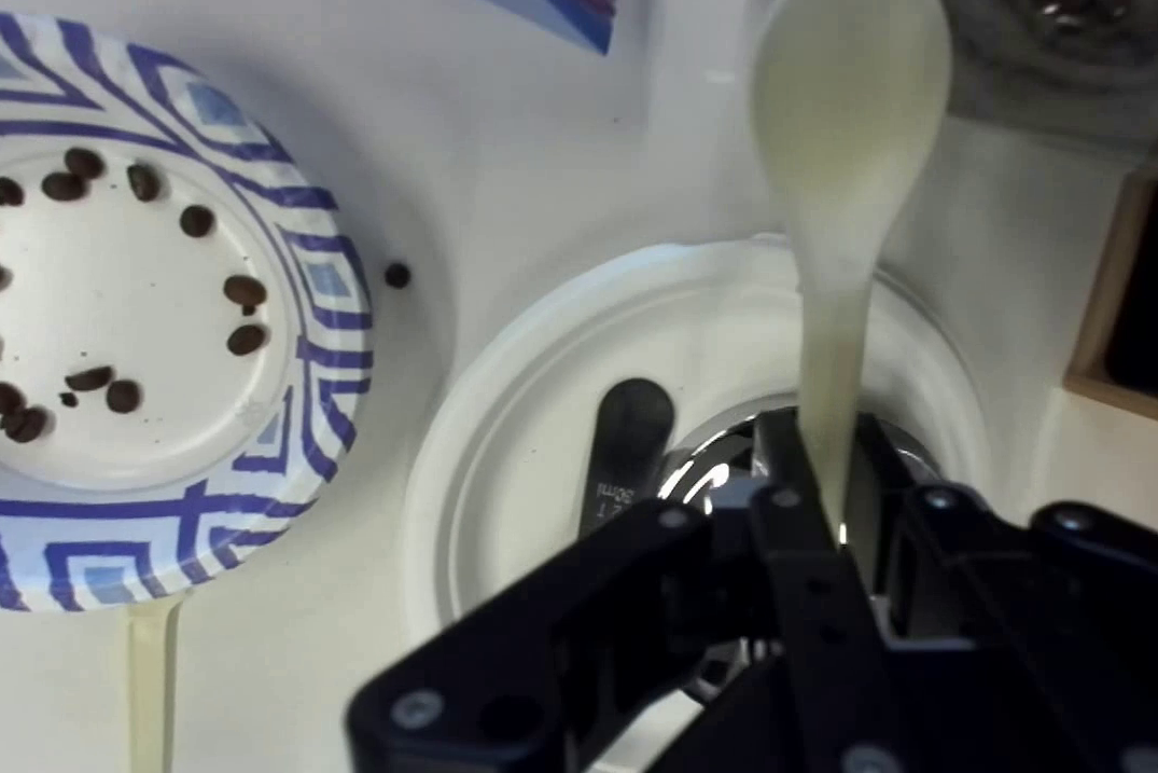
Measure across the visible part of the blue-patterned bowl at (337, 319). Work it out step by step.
Physical size ≈ 13.9 cm
Opposite edges: (174, 58), (174, 593)
Size in the image = 593 − 58 = 535 px
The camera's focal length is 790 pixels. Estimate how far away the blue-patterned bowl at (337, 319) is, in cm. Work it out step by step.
Depth = focal length × physical size / size in the image = 790 × 13.9 / 535 = 20.5 cm
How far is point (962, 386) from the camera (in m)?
0.298
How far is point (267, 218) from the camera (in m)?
0.219
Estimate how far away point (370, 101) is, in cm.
23.6
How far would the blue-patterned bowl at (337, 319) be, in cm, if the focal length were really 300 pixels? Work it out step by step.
Depth = focal length × physical size / size in the image = 300 × 13.9 / 535 = 7.8 cm
